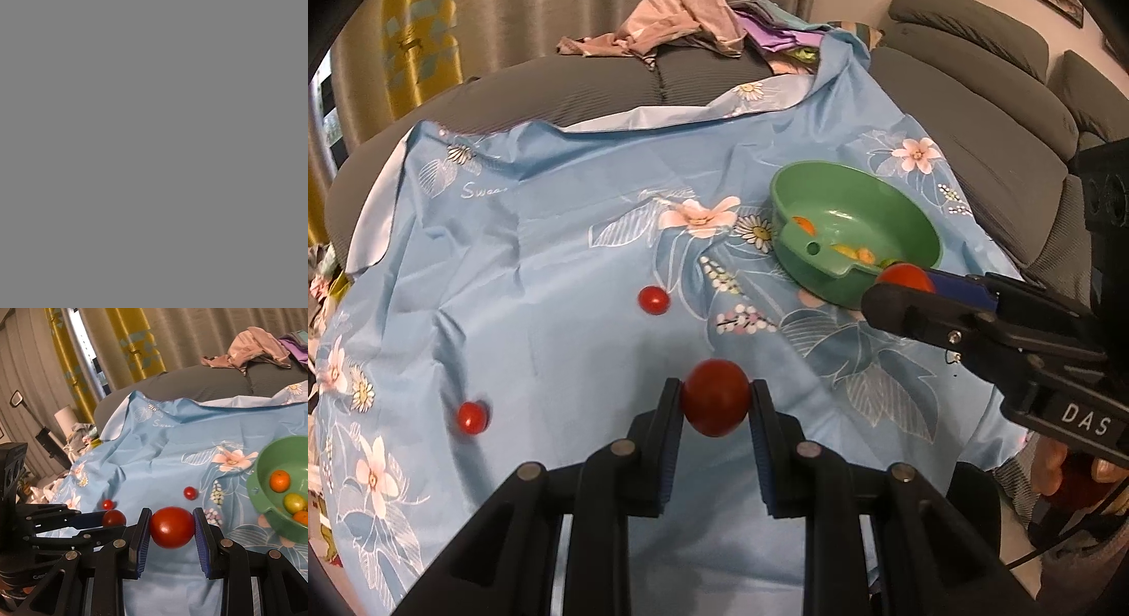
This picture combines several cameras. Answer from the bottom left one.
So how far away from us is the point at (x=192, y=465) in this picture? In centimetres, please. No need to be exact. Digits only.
38
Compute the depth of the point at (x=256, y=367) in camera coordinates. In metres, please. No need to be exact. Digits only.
0.46
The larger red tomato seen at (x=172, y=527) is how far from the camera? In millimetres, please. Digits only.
96
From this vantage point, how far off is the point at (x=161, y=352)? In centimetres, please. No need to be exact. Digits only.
91
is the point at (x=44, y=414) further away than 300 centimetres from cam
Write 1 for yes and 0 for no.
0
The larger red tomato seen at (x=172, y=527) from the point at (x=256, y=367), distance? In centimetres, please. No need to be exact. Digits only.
66
